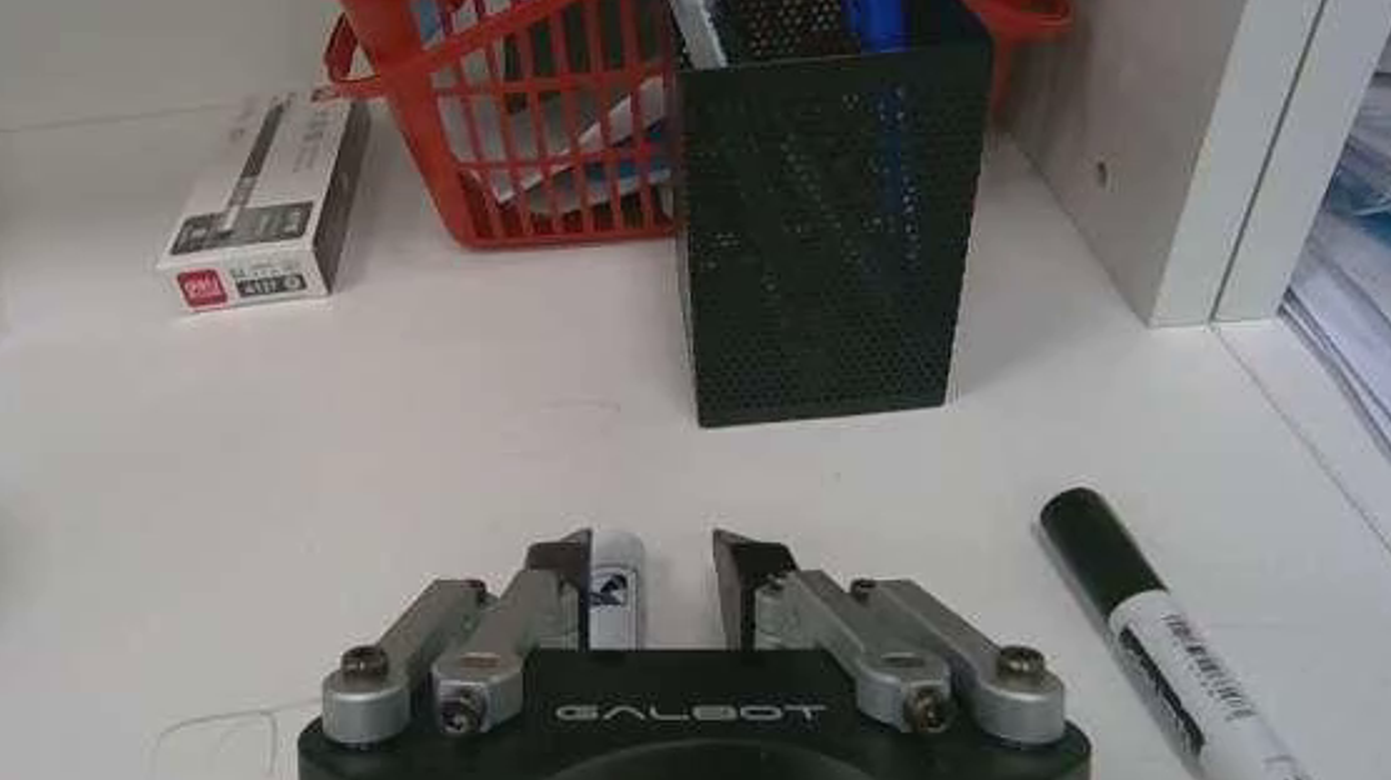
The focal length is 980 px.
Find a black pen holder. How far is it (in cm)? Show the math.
Pixel: (829, 158)
Edges: (676, 195), (976, 177)
Span in the image = sqrt((976 - 676)^2 + (195 - 177)^2) = 301 px
Physical span: about 7.2 cm
Distance from the camera = focal length * physical span / span in the image = 980 * 7.2 / 301 = 23.4 cm
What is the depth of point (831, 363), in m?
0.269
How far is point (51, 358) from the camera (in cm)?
34.8
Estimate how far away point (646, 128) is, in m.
0.332
